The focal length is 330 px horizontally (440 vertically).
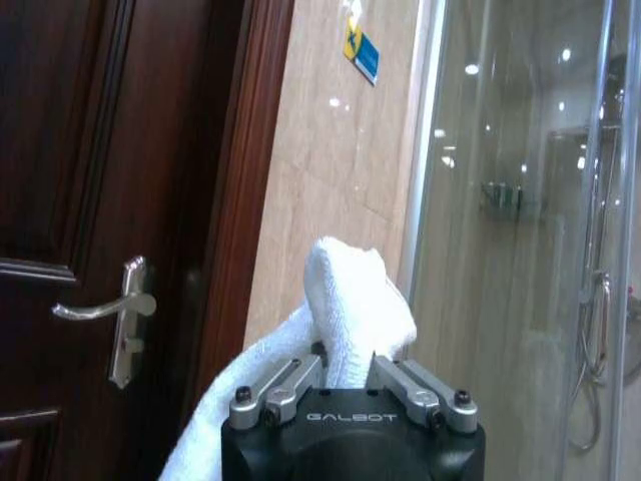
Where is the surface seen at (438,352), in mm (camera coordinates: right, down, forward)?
(291, 215, 858)

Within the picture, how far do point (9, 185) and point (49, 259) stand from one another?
0.077 m

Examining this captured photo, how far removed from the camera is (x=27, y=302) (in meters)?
0.411

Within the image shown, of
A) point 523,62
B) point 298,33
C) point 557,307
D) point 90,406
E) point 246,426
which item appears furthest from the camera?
point 523,62

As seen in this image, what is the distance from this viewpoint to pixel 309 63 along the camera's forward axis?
60.6 cm

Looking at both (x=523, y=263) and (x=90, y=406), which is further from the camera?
(x=523, y=263)

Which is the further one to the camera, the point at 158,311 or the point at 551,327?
the point at 551,327

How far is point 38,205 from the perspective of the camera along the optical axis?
1.353 feet

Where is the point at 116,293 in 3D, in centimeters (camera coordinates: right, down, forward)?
(-31.3, 5.6, 48.0)

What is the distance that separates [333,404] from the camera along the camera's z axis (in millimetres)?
124

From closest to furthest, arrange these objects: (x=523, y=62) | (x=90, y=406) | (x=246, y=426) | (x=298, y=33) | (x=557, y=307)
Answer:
(x=246, y=426) < (x=90, y=406) < (x=298, y=33) < (x=557, y=307) < (x=523, y=62)

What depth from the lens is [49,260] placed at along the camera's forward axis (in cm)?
42.4

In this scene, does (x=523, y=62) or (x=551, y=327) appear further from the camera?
(x=523, y=62)

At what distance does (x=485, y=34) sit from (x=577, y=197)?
0.419 metres

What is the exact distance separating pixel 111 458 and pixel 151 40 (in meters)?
0.479

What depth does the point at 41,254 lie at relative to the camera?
0.418 m

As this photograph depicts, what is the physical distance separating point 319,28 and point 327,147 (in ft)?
0.550

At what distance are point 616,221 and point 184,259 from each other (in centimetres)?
82.3

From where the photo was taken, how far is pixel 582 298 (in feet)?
2.191

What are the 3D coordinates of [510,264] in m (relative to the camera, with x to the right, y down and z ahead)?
(0.434, 0.038, 0.776)

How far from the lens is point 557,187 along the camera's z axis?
73.5cm

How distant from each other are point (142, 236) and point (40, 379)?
18.5 centimetres

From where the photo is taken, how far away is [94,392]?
469mm
